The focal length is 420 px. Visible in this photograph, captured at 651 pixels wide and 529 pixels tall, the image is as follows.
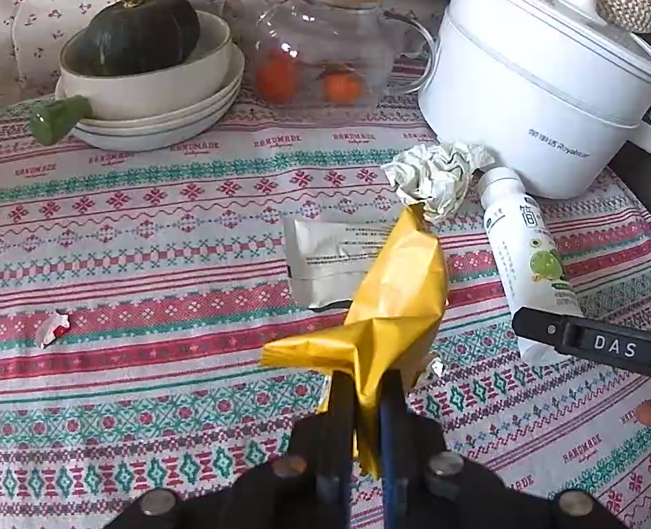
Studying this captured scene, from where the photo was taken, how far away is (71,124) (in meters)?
0.25

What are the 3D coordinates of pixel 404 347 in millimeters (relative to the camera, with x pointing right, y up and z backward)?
(20, -21, -107)

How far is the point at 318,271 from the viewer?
26.8 cm

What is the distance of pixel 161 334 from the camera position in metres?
0.23

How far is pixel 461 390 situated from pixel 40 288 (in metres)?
0.27

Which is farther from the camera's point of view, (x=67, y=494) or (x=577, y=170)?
(x=577, y=170)

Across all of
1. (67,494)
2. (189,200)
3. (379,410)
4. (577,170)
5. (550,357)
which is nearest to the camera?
(379,410)

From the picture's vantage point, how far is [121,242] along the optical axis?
259mm

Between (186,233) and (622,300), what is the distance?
1.203 feet

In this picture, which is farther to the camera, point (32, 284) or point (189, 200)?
point (189, 200)

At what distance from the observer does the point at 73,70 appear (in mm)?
260

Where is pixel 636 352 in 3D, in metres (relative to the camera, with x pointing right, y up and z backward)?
(0.132, -0.037, -0.142)

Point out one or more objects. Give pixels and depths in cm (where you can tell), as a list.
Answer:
- crumpled yellow wrapper [397,292]: 12.5 cm
- small red-white scrap [55,326]: 21.3 cm
- glass jar [325,44]
- bottle [528,251]: 26.2 cm

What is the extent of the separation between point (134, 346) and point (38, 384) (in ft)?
0.21

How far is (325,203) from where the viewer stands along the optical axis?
313mm

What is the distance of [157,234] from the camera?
0.27 metres

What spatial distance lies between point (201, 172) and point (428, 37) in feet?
0.74

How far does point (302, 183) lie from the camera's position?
12.59 inches
